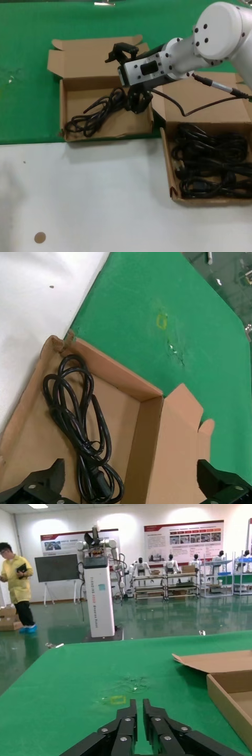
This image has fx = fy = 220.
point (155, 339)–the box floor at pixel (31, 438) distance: 327 millimeters
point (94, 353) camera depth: 303 millimeters
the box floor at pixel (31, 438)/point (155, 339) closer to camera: the box floor at pixel (31, 438)
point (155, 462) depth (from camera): 326 millimeters
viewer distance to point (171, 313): 548 millimeters
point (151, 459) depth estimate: 326 millimeters
